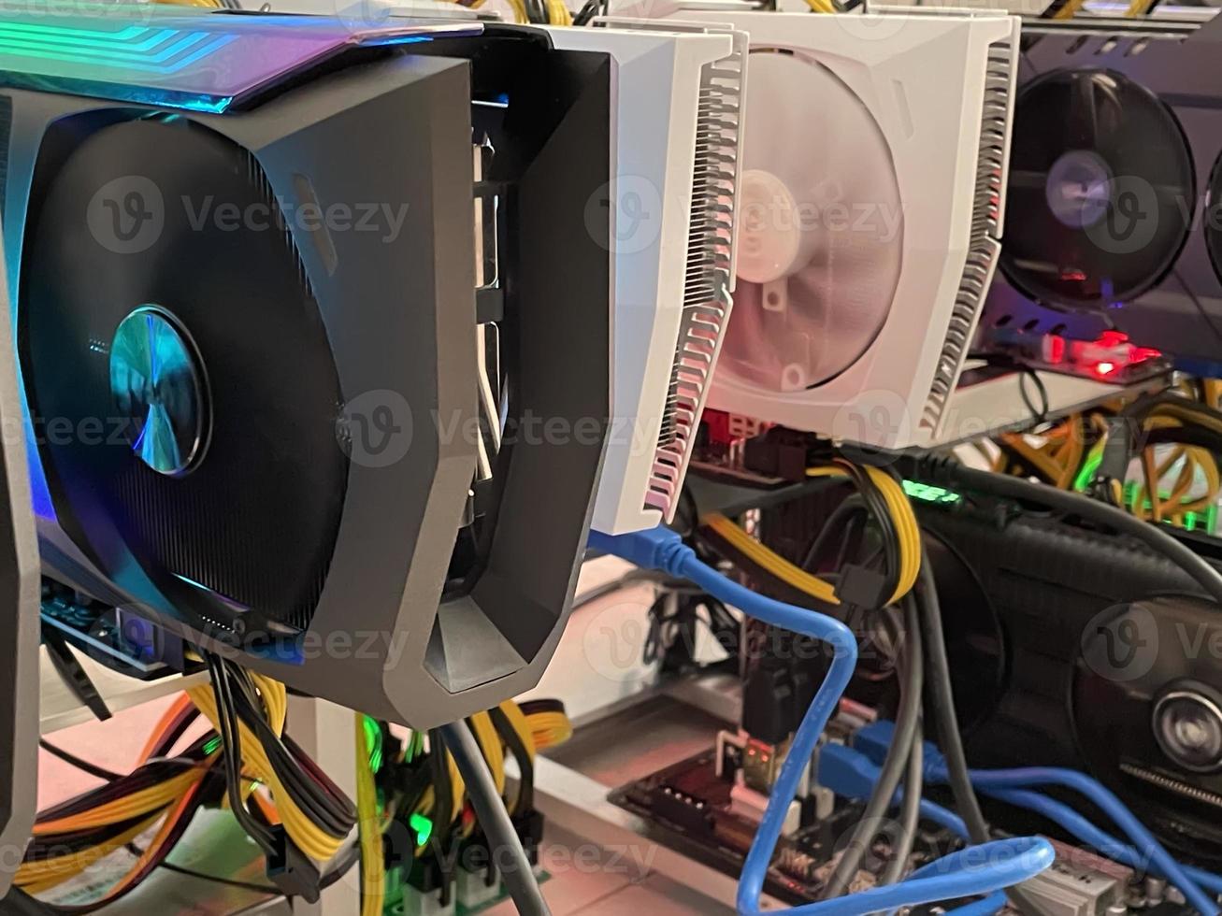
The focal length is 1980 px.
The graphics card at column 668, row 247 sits 48.9 cm from the camera.
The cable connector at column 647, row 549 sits 57.9 cm from the camera.
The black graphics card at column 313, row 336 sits 36.9 cm from the camera.
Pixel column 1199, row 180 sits 58.8 cm from the camera.
